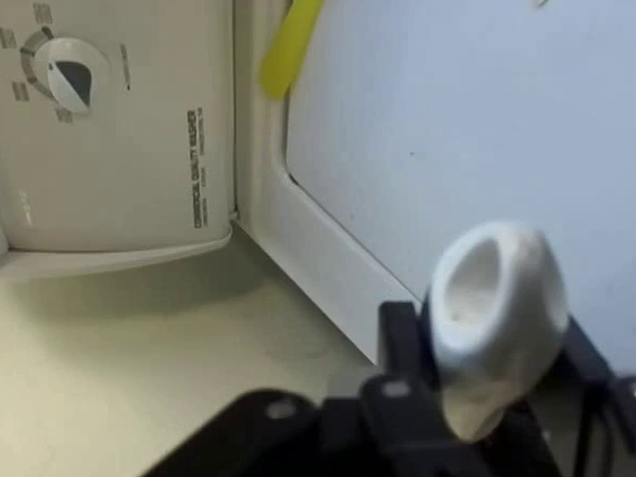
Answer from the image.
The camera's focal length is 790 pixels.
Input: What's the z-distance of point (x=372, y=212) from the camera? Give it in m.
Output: Depth: 0.427m.
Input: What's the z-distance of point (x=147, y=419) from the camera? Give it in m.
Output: Depth: 0.529m.
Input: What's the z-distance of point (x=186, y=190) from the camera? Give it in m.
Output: Depth: 0.502m.
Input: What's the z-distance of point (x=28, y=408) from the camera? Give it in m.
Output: Depth: 0.528m.
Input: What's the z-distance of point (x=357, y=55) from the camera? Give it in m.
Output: Depth: 0.382m.
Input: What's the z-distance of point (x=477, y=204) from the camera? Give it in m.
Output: Depth: 0.353m.
